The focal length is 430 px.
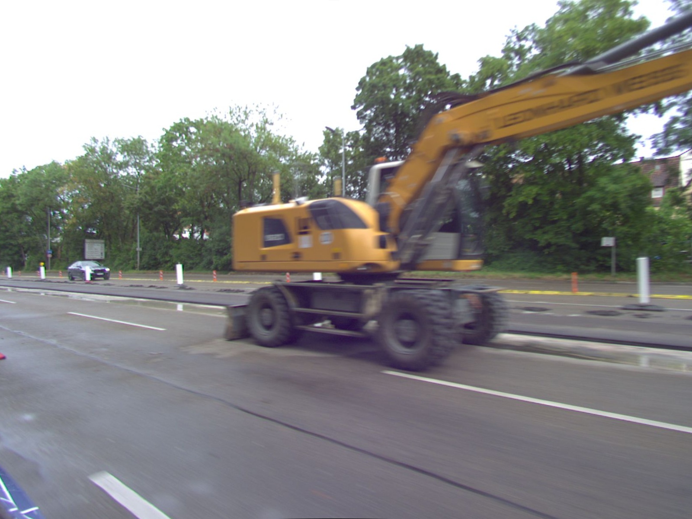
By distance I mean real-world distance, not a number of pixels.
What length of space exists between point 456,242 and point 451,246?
3.9 inches

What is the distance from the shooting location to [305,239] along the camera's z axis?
6.82 metres

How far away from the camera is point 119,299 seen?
64.7 feet

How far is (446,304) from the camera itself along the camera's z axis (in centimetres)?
566

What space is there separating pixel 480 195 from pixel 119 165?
59736mm

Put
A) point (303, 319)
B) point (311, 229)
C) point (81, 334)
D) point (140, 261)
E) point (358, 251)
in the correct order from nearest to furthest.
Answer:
point (358, 251)
point (311, 229)
point (303, 319)
point (81, 334)
point (140, 261)

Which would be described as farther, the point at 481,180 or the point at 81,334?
the point at 81,334

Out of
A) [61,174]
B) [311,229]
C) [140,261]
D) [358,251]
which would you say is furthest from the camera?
[61,174]

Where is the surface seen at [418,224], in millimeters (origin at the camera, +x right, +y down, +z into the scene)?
(1085, -504, 6485)

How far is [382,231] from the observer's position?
654 centimetres

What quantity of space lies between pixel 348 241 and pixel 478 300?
212 centimetres

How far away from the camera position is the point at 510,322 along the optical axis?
7.29 m

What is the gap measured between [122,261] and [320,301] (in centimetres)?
5560

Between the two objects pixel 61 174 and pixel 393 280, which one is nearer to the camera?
pixel 393 280

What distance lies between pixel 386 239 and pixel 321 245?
120 centimetres

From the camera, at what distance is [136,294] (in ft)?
69.7

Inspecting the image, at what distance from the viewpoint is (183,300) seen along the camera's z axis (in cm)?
1751

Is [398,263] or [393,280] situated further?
[393,280]

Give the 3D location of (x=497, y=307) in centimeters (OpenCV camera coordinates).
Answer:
(246, 75, 706)

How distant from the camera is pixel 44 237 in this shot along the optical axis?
233ft

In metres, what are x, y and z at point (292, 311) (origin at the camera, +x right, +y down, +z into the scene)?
(-0.88, 0.84, 7.10)

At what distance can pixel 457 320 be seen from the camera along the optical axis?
18.4 feet

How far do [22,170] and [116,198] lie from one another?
24.5 meters
